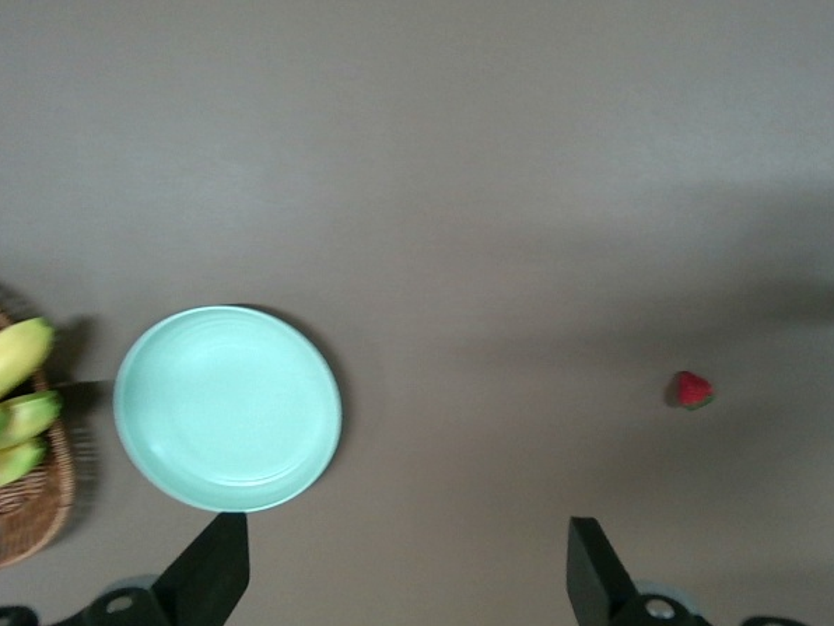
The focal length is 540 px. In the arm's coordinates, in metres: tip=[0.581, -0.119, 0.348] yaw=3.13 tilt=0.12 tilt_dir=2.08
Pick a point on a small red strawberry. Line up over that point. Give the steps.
Small red strawberry: at (696, 391)
Going straight down, the gripper lands at: (410, 338)
Gap right in the picture ≈ 0.268 m
Gap up in the picture ≈ -0.055 m
Picture right, in the arm's axes = (cos(yaw), sin(yaw)) = (cos(3.13), sin(3.13)) = (-1.000, 0.012)
Picture up, in the arm's axes = (-sin(yaw), cos(yaw)) = (-0.012, -1.000)
Move = gap right * picture right + gap up * picture up = 0.268 * (-1.000, 0.012) + (-0.055) * (-0.012, -1.000) = (-0.267, 0.058) m
Goal = tip + move = (0.581, -0.119) + (-0.267, 0.058) = (0.314, -0.061) m
Distance to move = sqrt((-0.267)^2 + 0.058^2) = 0.273 m
Lined up already (within 0.02 m)? 0.273 >= 0.02, so no
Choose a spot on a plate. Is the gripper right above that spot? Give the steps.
Plate: at (230, 412)
Going straight down, the gripper lands at: (410, 338)
Gap right in the picture ≈ -0.171 m
Gap up in the picture ≈ -0.064 m
Picture right, in the arm's axes = (cos(yaw), sin(yaw)) = (cos(3.13), sin(3.13)) = (-1.000, 0.012)
Picture up, in the arm's axes = (-sin(yaw), cos(yaw)) = (-0.012, -1.000)
Move = gap right * picture right + gap up * picture up = -0.171 * (-1.000, 0.012) + (-0.064) * (-0.012, -1.000) = (0.172, 0.062) m
Goal = tip + move = (0.581, -0.119) + (0.172, 0.062) = (0.753, -0.057) m
Distance to move = sqrt(0.172^2 + 0.062^2) = 0.183 m
Lined up (within 0.02 m)? 0.183 >= 0.02, so no
